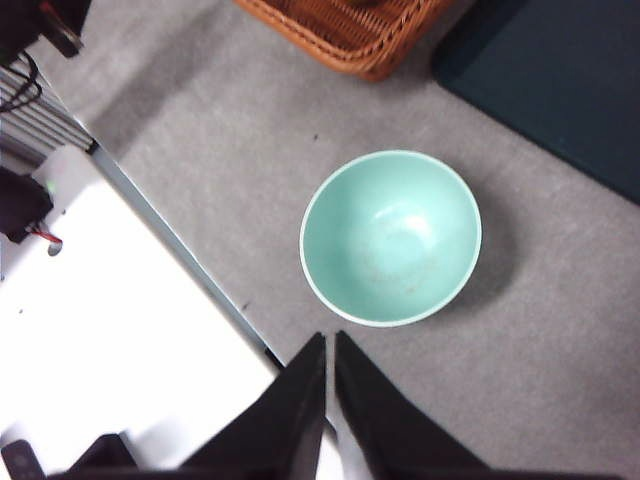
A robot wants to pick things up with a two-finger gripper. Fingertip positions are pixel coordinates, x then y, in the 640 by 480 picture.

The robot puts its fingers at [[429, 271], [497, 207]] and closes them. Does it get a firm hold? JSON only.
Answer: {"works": false, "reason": "slips"}

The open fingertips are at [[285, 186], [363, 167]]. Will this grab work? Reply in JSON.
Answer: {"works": false, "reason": "finger_hits_object"}

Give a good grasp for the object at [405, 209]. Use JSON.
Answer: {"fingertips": [[409, 218], [452, 154]]}

